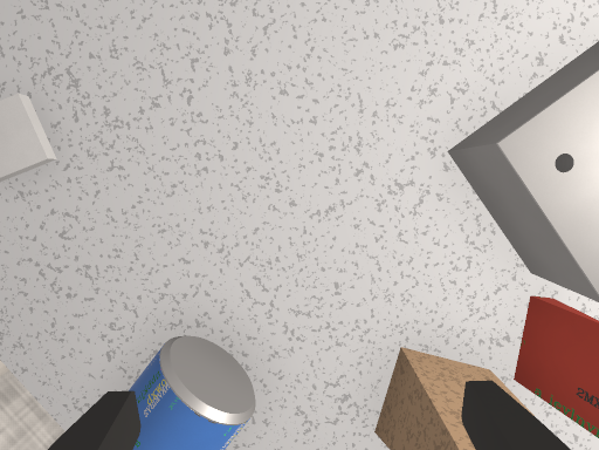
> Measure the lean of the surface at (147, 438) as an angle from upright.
~73 deg.
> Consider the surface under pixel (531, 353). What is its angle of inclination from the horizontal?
~75 deg.
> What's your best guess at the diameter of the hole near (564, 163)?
~10mm.
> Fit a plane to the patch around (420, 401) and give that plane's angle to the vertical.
~0 deg.
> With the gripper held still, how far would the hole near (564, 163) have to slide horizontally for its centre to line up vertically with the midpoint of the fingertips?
~150mm.
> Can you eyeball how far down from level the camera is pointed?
~83 deg.
